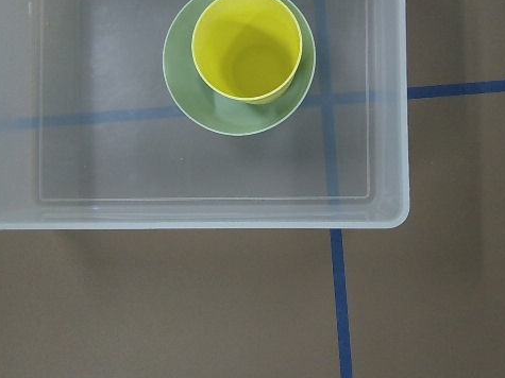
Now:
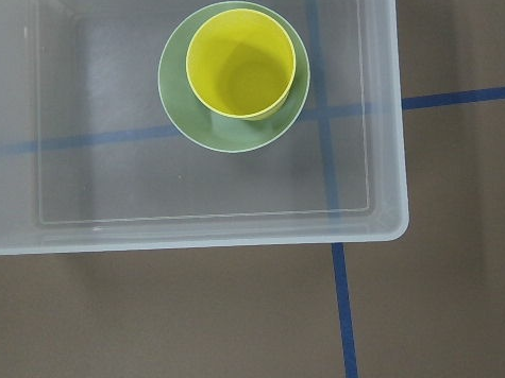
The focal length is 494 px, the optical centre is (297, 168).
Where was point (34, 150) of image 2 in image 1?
[35, 126]
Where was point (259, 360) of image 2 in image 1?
[254, 343]
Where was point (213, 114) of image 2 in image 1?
[216, 95]
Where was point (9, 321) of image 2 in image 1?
[6, 296]
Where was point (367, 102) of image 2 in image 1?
[371, 90]
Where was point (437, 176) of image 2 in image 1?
[439, 167]
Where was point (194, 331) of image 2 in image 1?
[190, 313]
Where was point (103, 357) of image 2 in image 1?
[99, 335]
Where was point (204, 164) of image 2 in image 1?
[206, 146]
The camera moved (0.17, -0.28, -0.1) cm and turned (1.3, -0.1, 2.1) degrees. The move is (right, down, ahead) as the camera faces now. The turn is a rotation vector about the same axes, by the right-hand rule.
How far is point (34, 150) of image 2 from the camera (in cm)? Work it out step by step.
Match in image 1: (35, 126)
Lens distortion: small
Without the rotation = (35, 126) rotated by (-1.3, 0.1, -2.1) degrees = (35, 147)
Parallax in y = 147 - 150 = -3 px, too small to triangulate
Depth ≈ 43.2 cm
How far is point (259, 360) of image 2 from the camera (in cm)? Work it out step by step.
Match in image 1: (254, 343)
Lens distortion: small
Without the rotation = (254, 343) rotated by (-1.3, 0.1, -2.1) degrees = (261, 357)
Parallax in y = 357 - 360 = -3 px, too small to triangulate
Depth ≈ 41.6 cm
